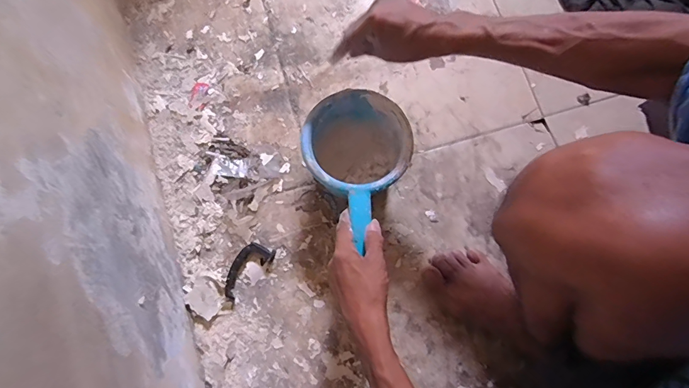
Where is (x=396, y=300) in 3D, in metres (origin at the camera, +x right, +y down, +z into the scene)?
(0.078, 0.161, 0.581)

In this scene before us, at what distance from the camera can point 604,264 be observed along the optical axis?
17.1 cm

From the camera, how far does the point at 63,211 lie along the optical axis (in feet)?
1.18

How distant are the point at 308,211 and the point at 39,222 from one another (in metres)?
0.35

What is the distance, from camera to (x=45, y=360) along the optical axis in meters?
0.28

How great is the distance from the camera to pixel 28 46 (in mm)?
382

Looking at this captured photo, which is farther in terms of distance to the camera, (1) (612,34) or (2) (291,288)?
(2) (291,288)

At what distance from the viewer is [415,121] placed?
0.64m

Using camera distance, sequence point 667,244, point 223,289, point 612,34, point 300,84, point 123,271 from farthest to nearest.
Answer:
point 300,84
point 223,289
point 123,271
point 612,34
point 667,244

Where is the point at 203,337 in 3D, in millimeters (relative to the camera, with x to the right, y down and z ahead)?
(-206, 209, 564)

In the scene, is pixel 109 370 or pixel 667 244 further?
pixel 109 370

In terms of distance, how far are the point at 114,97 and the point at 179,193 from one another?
162 mm

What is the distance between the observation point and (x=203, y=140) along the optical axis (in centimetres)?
62.6

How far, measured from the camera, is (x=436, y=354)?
0.57 m

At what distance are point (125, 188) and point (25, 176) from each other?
166mm

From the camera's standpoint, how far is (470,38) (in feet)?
1.32

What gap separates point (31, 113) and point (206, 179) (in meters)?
0.27

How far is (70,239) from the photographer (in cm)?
35.7

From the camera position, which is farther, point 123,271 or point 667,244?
point 123,271

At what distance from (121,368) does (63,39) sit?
376mm

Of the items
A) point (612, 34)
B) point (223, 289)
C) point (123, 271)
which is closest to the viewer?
point (612, 34)

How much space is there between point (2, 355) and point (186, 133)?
43.1 centimetres

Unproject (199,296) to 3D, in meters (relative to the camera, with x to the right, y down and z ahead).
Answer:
(-0.213, 0.152, 0.569)
